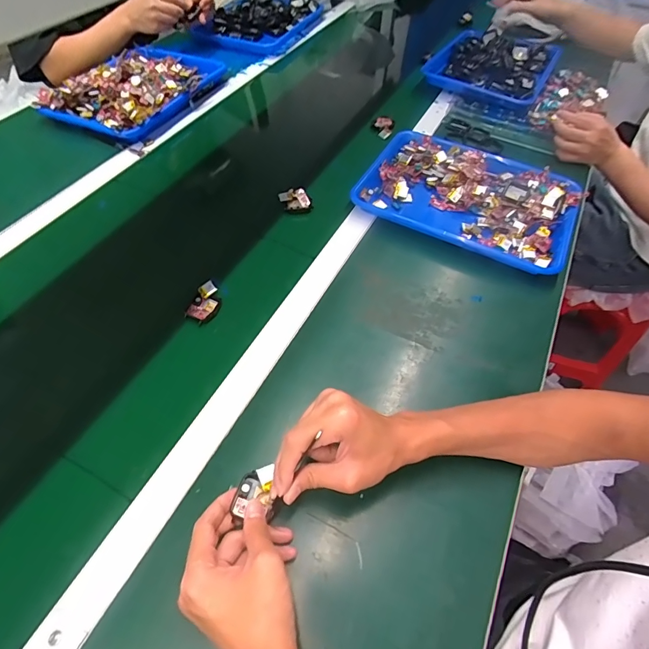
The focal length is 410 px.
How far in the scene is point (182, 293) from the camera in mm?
1003

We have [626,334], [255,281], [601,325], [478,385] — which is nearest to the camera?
[478,385]

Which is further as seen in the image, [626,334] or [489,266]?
[626,334]

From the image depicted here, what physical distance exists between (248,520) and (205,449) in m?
0.101

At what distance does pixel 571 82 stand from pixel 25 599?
4.108 feet

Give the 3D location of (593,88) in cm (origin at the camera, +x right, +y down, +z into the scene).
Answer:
(61.1, -53.6, 93.2)

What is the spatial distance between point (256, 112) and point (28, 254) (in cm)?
184.4

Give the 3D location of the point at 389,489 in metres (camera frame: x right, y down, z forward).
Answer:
(0.066, 0.167, 0.415)

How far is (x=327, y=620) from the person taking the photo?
35.2 cm

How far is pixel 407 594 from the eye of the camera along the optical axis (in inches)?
14.43

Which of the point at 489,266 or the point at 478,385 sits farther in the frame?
the point at 489,266

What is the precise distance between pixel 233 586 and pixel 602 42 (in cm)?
129.0

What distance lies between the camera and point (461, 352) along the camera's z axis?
516 mm

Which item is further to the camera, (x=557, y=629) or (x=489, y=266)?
(x=489, y=266)

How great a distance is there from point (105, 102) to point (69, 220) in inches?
12.27

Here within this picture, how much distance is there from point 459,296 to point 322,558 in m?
0.372

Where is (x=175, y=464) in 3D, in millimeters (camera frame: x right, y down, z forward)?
(-153, 144, 423)

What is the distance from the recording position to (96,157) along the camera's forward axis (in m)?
0.743

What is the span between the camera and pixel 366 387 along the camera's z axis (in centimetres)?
48.7

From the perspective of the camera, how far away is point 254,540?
34.3 cm

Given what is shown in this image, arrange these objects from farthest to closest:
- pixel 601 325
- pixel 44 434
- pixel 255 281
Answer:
pixel 601 325 > pixel 44 434 > pixel 255 281

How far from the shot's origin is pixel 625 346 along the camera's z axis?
109.3cm

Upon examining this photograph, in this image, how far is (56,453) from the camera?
0.832 meters
